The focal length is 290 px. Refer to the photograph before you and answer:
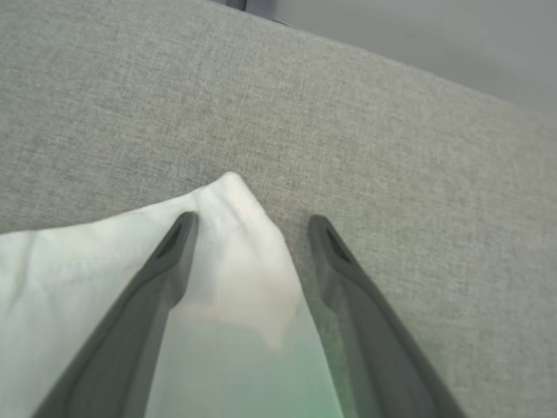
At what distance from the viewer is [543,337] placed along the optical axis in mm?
133

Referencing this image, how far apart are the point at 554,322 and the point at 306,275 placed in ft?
0.413

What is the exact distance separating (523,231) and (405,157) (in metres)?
0.069

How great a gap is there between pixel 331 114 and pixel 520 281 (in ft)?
0.380

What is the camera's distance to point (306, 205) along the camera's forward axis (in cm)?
11.5

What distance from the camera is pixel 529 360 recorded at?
5.09 inches

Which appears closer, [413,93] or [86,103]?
[86,103]

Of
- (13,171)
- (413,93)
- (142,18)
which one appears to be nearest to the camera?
(13,171)

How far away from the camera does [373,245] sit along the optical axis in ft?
0.390

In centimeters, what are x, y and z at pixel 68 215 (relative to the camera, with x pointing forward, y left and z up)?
(9.2, 7.3, -0.2)

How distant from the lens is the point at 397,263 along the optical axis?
120 mm

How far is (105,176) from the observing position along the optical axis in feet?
0.323

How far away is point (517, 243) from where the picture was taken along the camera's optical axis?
13.9 centimetres

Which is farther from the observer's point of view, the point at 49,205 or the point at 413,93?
the point at 413,93

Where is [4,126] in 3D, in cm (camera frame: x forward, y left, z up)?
(9.2, 10.0, 3.0)

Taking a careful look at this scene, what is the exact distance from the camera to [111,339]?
5.9 centimetres

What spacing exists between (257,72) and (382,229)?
0.088m

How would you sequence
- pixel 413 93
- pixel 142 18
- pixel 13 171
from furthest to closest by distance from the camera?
1. pixel 413 93
2. pixel 142 18
3. pixel 13 171

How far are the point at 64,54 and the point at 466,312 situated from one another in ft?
0.652

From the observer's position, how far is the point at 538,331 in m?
0.133

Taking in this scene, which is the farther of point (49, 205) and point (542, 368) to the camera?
point (542, 368)

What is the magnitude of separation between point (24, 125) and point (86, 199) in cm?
3.9

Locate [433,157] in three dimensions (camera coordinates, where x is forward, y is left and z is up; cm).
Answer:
(14.0, -7.4, 2.5)
